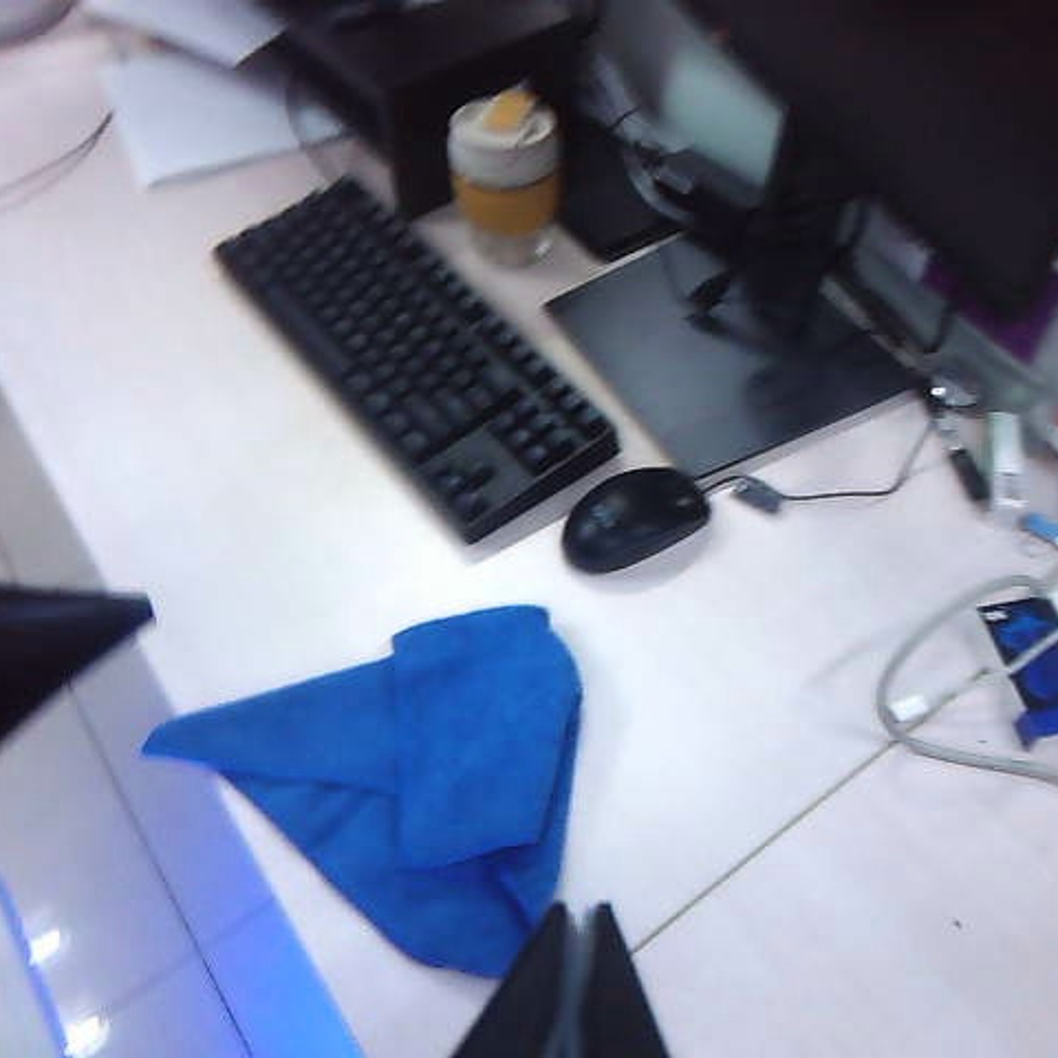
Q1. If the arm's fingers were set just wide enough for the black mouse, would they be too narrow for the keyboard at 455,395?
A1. Yes

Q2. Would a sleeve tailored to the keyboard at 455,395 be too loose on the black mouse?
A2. Yes

